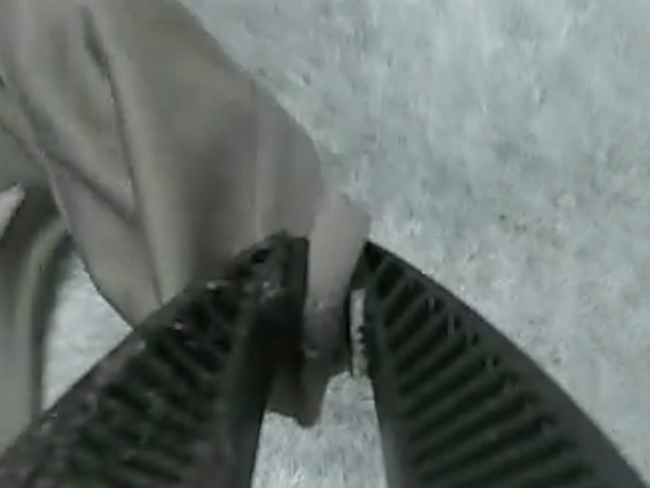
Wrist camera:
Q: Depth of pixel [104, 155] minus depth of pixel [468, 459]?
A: Something like 8.0 cm.
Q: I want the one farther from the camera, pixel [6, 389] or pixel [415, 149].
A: Pixel [415, 149] is more distant.
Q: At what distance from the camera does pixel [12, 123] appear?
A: The depth is 19.3 cm.
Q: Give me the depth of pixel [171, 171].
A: Approximately 16.5 cm.
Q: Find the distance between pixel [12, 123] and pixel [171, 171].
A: Just about 4.9 cm.
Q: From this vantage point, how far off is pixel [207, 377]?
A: Approximately 10.5 cm.
